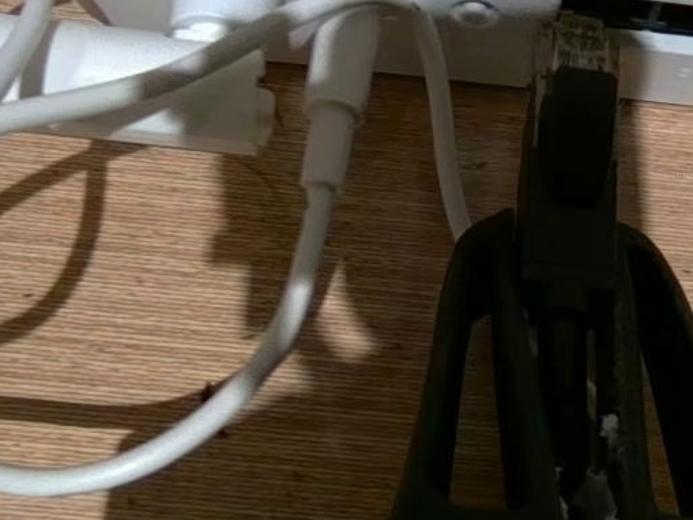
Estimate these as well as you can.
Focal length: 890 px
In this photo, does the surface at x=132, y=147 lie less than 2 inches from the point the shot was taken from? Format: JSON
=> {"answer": false}
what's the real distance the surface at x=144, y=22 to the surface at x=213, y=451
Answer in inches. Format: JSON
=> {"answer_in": 2.6}
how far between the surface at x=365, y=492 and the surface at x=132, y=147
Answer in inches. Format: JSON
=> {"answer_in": 2.5}
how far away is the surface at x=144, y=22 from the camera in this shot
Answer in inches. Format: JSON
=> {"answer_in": 5.5}
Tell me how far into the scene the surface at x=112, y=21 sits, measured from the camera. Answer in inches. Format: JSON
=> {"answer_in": 5.6}
